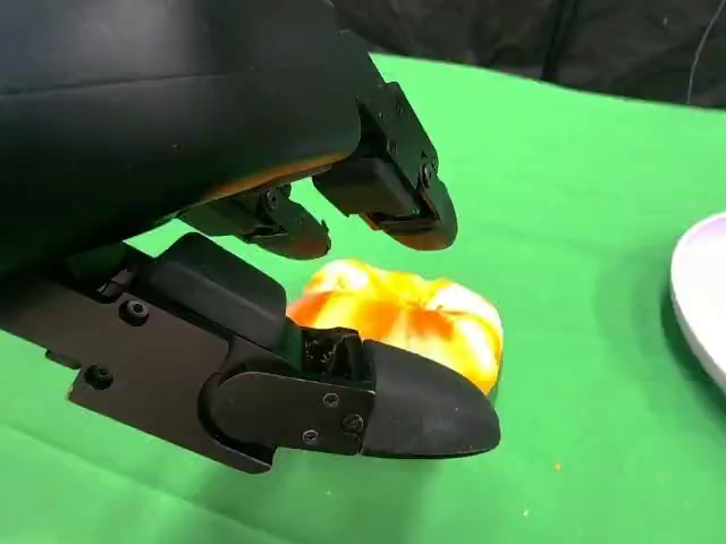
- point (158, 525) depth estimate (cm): 17.7
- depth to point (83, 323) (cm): 7.5
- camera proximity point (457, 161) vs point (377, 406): point (377, 406)
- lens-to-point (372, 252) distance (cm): 29.7
